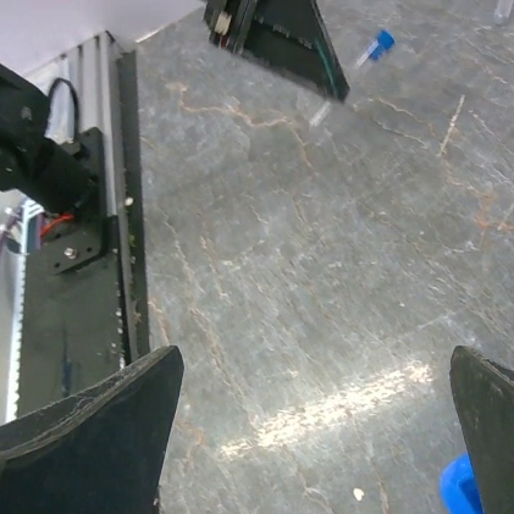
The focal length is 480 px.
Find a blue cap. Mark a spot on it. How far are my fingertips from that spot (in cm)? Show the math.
Where the fingertips would meet: at (315, 360), depth ~ 14.9 cm
Blue cap: at (385, 42), depth ~ 48.2 cm
Forward = object depth - fingertip depth = 48.2 - 14.9 = 33.3 cm
Right of the fingertips ~ 6.7 cm
Down from the fingertips ~ -27.7 cm
Straight-line distance = sqrt(forward**2 + right**2 + down**2) = sqrt(33.3**2 + 6.7**2 + (-27.7)**2) = 43.8 cm
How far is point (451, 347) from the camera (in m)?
0.333
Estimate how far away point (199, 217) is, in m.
0.466
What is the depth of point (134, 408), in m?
0.113
